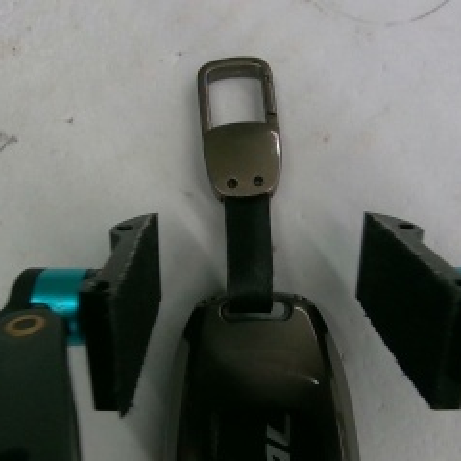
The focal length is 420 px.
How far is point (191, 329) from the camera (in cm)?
9.1
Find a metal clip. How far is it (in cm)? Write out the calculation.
Position in the image: (239, 102)
Endpoints: (201, 130), (276, 124)
Size in the image = sqrt((276 - 201)**2 + (130 - 124)**2) = 75 px
Physical size ~ 2.0 cm
Depth = focal length * physical size / size in the image = 420 * 2.0 / 75 = 11.2 cm
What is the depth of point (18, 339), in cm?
5.9
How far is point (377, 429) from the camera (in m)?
0.10
